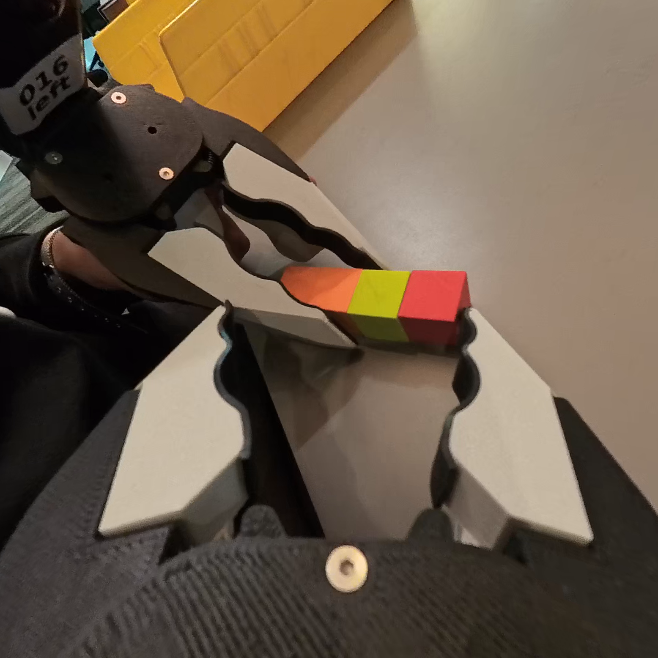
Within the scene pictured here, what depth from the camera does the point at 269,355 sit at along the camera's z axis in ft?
0.674

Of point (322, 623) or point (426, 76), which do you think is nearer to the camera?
point (322, 623)

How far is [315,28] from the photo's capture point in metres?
0.327

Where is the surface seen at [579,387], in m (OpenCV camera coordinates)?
(0.099, 0.023, 0.128)

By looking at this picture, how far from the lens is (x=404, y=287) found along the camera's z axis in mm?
155

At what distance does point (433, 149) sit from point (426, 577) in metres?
0.248

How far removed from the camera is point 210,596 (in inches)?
1.87

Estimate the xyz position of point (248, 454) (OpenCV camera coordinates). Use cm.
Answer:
(-1.7, 2.7, 7.3)

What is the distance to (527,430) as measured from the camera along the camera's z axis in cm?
7.4

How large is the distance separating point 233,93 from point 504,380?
34.1 cm

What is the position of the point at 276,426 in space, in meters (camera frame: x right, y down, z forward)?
(-0.027, 0.052, 0.185)

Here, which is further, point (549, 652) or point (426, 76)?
point (426, 76)

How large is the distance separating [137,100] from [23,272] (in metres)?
0.142

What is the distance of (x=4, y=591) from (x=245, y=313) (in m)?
0.114

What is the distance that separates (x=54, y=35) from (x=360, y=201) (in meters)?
0.163

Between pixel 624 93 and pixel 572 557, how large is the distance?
24.9cm

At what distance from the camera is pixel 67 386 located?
189mm

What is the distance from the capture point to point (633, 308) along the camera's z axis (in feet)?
0.433

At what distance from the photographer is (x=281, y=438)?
18.0 centimetres

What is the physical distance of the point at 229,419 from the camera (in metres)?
0.080

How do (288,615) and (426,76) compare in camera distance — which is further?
(426,76)
